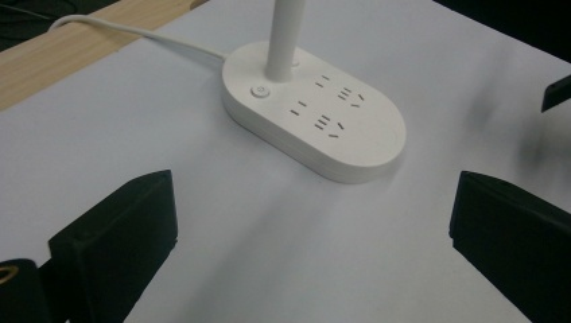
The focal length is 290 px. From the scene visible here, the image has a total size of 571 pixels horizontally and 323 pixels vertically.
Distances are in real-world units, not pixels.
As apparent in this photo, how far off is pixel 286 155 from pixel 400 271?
131 millimetres

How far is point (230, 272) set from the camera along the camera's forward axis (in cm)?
20.5

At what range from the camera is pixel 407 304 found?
0.695 ft

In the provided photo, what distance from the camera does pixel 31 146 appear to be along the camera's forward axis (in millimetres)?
231

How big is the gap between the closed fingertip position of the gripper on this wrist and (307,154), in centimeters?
13.1

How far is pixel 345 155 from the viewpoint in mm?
234

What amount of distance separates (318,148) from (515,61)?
1.158 feet

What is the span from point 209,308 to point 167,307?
2.7cm

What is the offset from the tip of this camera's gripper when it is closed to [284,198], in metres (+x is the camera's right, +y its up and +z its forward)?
(-0.010, -0.023, 0.127)

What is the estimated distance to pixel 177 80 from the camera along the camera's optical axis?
0.29 metres

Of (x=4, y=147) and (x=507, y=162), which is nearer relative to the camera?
(x=4, y=147)

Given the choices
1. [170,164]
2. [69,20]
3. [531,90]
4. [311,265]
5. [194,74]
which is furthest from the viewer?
[531,90]

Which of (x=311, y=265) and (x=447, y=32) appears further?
(x=447, y=32)

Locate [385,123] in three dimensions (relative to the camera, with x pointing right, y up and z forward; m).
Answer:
(0.089, 0.034, 0.259)

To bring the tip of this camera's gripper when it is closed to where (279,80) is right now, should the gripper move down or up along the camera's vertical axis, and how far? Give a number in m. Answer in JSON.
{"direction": "up", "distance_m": 0.081}

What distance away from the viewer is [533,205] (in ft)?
0.22

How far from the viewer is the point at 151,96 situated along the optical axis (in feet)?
0.90

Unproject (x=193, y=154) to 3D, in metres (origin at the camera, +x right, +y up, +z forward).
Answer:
(-0.078, 0.007, 0.248)

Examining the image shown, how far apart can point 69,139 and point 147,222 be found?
222 millimetres

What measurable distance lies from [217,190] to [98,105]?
136 millimetres

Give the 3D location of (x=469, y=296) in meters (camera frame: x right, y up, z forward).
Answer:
(0.140, -0.103, 0.221)

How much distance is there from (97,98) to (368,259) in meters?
0.27

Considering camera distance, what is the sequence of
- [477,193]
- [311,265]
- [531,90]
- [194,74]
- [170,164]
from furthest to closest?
1. [531,90]
2. [194,74]
3. [170,164]
4. [311,265]
5. [477,193]

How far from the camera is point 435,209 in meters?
0.26

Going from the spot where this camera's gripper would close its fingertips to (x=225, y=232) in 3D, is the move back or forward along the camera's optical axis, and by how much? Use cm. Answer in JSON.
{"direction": "forward", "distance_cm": 10.5}

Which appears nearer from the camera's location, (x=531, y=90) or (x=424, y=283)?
(x=424, y=283)

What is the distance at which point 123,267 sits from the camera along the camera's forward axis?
6.5 cm
